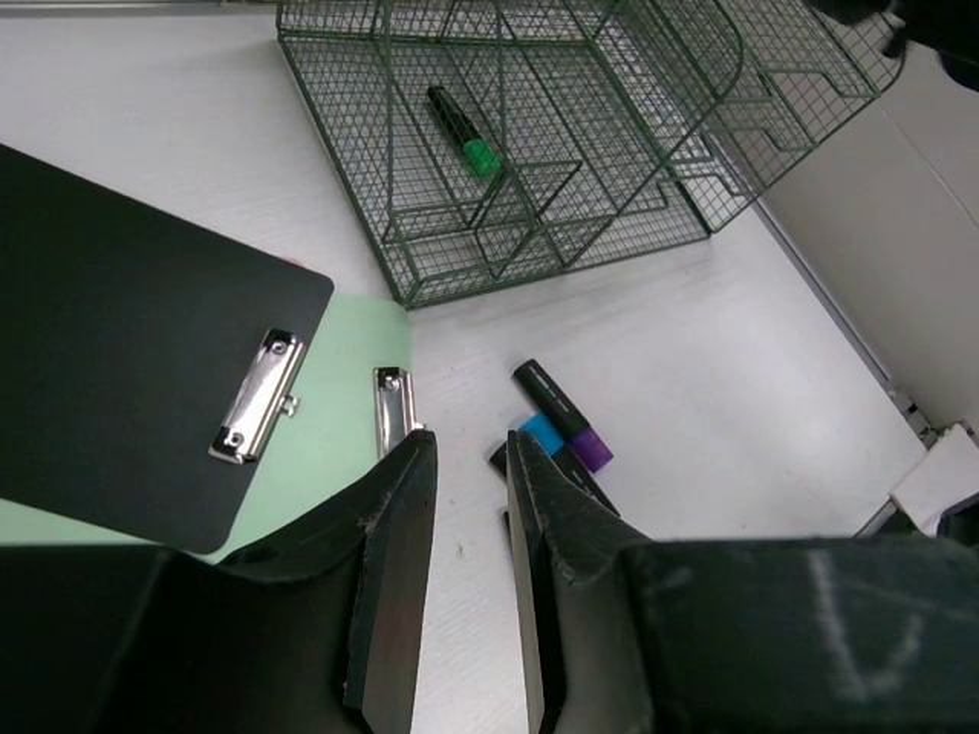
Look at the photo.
Were the photo reflected across its vertical midline, where would the metal clip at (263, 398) end up, left or right?
[a] right
[b] left
=> a
After a left-right mirror of this image, would the metal clip sit in the left or right half?
[a] left
[b] right
=> b
